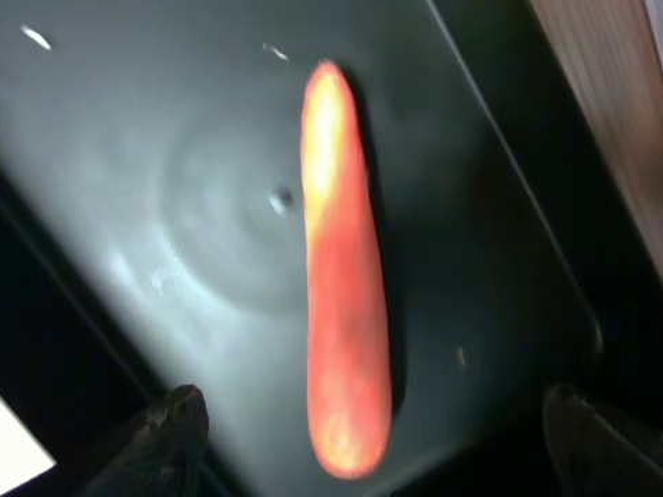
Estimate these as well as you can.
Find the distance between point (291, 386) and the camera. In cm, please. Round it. 18 centimetres, roughly.
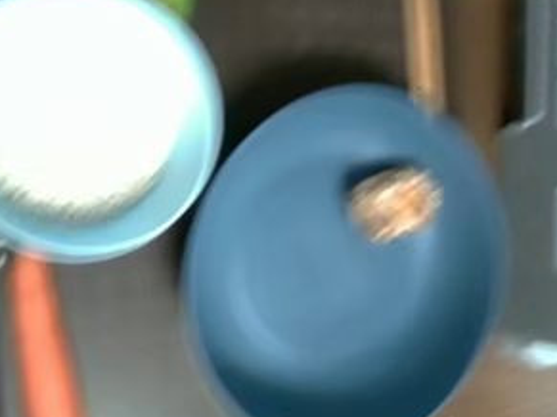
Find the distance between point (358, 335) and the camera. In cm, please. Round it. 39 centimetres, roughly.
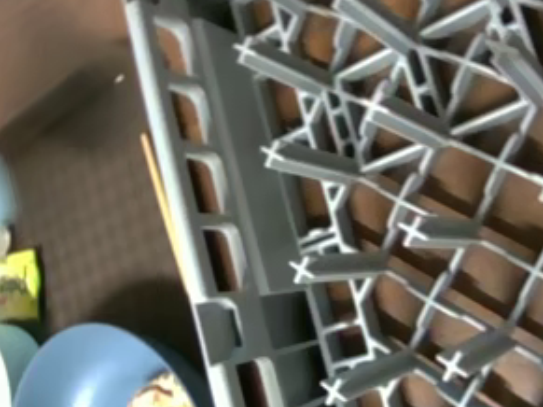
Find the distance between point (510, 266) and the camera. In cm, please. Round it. 30 centimetres, roughly.
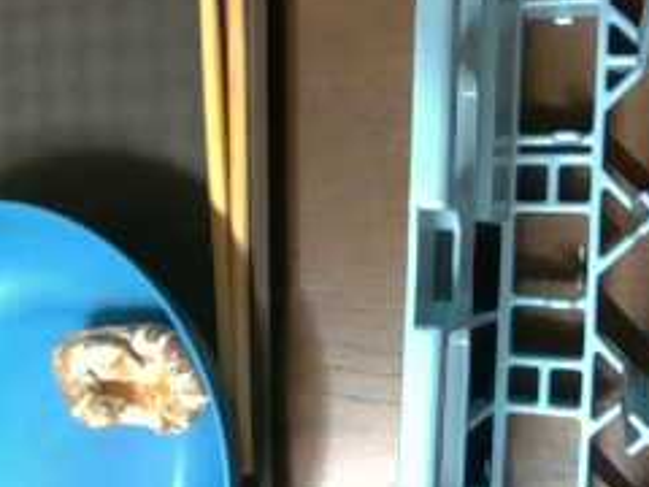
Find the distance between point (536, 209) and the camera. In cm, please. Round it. 30 centimetres, roughly.
